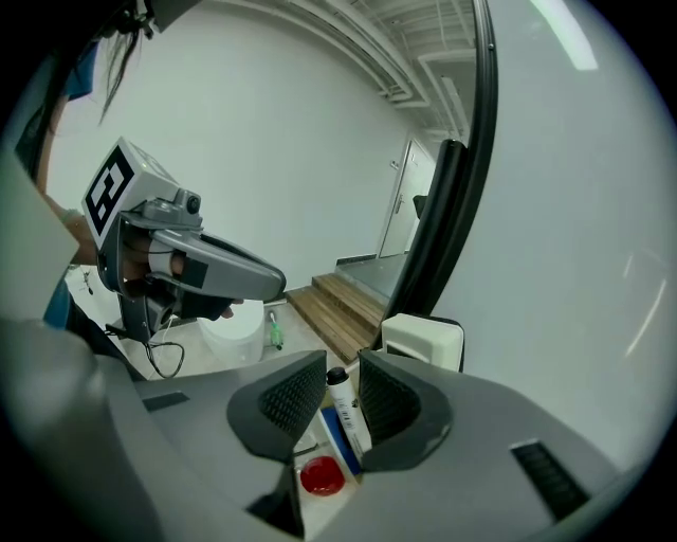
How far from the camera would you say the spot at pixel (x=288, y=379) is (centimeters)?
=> 7cm
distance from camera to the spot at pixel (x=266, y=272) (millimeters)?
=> 110mm
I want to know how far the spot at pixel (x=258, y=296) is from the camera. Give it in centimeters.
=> 11cm
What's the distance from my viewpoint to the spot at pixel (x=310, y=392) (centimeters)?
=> 8cm
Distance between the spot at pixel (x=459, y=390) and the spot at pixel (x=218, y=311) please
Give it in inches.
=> 6in
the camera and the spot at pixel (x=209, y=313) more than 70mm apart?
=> yep
